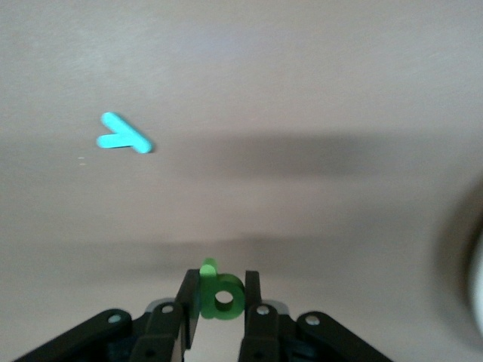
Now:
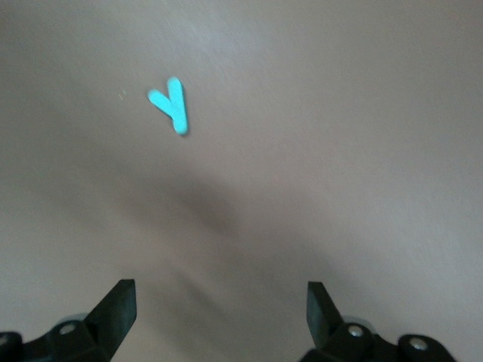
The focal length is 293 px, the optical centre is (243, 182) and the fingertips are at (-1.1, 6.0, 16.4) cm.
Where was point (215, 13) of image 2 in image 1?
[85, 30]
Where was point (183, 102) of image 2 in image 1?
[128, 126]
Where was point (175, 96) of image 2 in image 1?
[117, 126]
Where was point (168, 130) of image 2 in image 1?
[136, 157]
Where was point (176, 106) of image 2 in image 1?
[125, 134]
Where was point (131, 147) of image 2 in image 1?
[124, 194]
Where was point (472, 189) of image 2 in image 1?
out of view
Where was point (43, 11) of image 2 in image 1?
out of view
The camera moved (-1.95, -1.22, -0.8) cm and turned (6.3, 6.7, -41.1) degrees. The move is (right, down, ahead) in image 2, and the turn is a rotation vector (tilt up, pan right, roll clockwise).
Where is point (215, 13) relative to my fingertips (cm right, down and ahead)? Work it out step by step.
Same point in image 1: (85, 30)
Lens distortion: small
Without the rotation = (85, 30) rotated by (-6.3, -6.7, 41.1) degrees = (183, -14)
Parallax in x = 183 − 215 = -32 px
Pixels from centre = 183 − 243 = -60 px
Depth = (focal length × move right − pixels from centre × move ahead) / parallax = (293 × (-1.95) − (-60) × (-0.8)) / (-32) = (-571.35 − 48) / (-32) = -619.35 / (-32) = 19.4 cm
Right of the camera ≈ -1.9 cm
Down from the camera ≈ -11.4 cm
From the fingertips = (right, down, depth) − fingertips = (-1.9, -11.4, 19.4) − (-1.1, 6.0, 16.4) = (-0.8, -17.4, 3.0) cm
Between the fingers? no
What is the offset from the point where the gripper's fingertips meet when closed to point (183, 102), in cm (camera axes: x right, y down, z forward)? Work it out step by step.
Same point in image 1: (128, 126)
Lens distortion: small
Without the rotation = (128, 126) rotated by (-6.3, -6.7, 41.1) degrees = (150, 80)
Parallax in x = 150 − 183 = -33 px
Pixels from centre = 150 − 243 = -93 px
Depth = (focal length × move right − pixels from centre × move ahead) / parallax = (293 × (-1.95) − (-93) × (-0.8)) / (-33) = (-571.35 − 74.4) / (-33) = -645.75 / (-33) = 19.6 cm
Right of the camera = (x − centre x) × depth / focal length = (183 − 243) × 19.6 / 293 = -4.0 cm
Down from the camera = (y − centre y) × depth / focal length = (102 − 182) × 19.6 / 293 = -5.4 cm
From the fingertips = (right, down, depth) − fingertips = (-4.0, -5.4, 19.6) − (-1.1, 6.0, 16.4) = (-2.9, -11.4, 3.2) cm
Between the fingers? no
